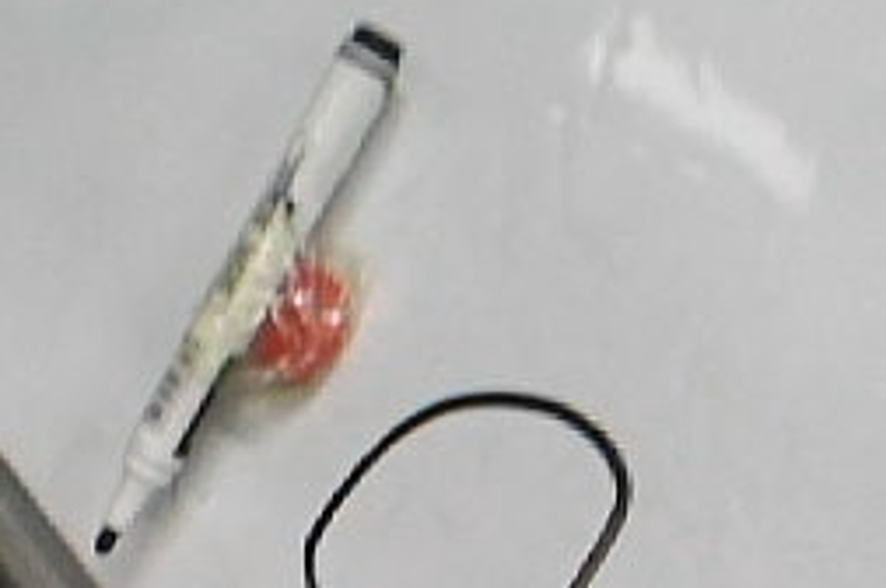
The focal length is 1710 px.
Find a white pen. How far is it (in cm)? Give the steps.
Location: (351, 103)
Edges: (107, 551), (386, 37)
Apparent size = sqrt((386 - 107)**2 + (551 - 37)**2) = 585 px
Physical size ~ 14.0 cm
Depth = focal length * physical size / apparent size = 1710 * 14.0 / 585 = 40.9 cm
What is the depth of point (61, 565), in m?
0.45
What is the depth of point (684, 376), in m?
0.35
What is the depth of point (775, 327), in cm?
33.9
